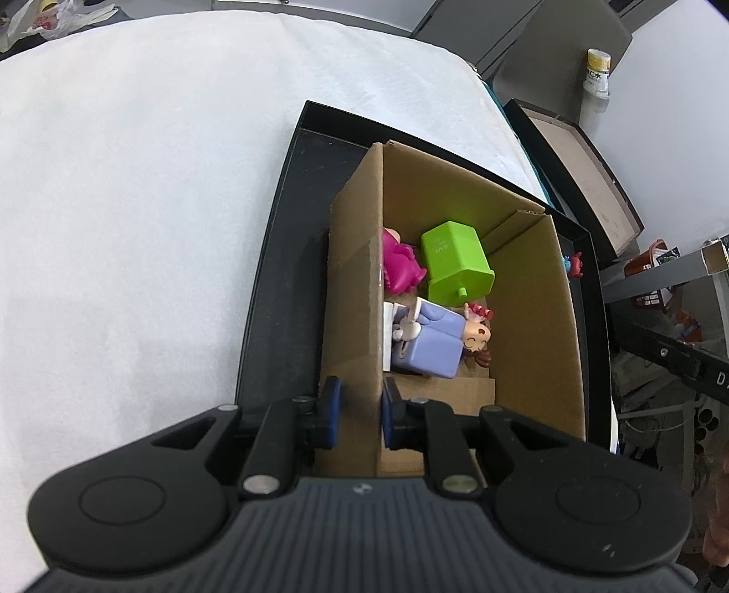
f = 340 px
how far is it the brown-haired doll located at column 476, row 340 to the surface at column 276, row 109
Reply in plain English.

Going straight from the brown-haired doll located at column 476, row 340 to the surface at column 276, row 109 covers 11.2 inches.

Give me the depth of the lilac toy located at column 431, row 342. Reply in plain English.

Relative to the camera, the lilac toy located at column 431, row 342 sits at a depth of 8.5 inches.

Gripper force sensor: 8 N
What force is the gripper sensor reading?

The gripper force sensor reads 8 N.

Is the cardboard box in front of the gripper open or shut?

The cardboard box is open at the top.

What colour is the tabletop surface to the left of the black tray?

White

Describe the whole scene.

A gripper reaches over a cardboard box holding several small, colourful plastic toys. The box sits in a black tray on a table, with a cluttered area off to the right.

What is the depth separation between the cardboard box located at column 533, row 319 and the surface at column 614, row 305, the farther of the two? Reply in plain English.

Relative to the cardboard box located at column 533, row 319, the surface at column 614, row 305 is further back by 21.0 inches.

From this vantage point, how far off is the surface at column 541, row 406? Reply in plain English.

Along the camera's viewing axis, the surface at column 541, row 406 is 8.3 inches out.

